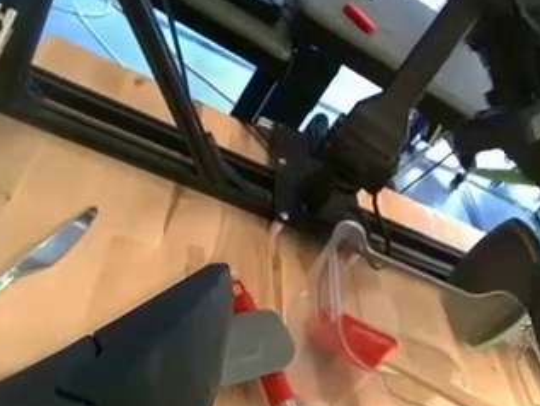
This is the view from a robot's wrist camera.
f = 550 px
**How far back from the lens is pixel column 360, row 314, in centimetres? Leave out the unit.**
61

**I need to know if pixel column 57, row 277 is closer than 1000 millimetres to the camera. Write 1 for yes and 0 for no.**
1

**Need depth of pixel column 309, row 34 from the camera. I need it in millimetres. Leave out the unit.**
865

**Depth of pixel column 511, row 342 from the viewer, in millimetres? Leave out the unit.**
666

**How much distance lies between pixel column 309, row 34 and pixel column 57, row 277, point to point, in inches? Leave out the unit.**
22

